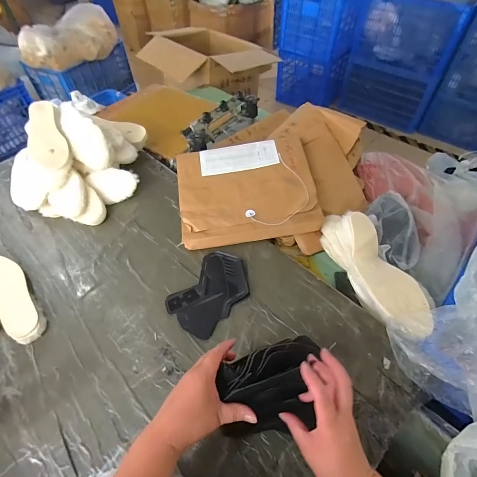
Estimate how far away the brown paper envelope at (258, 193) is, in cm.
75.8
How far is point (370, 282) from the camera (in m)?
0.58
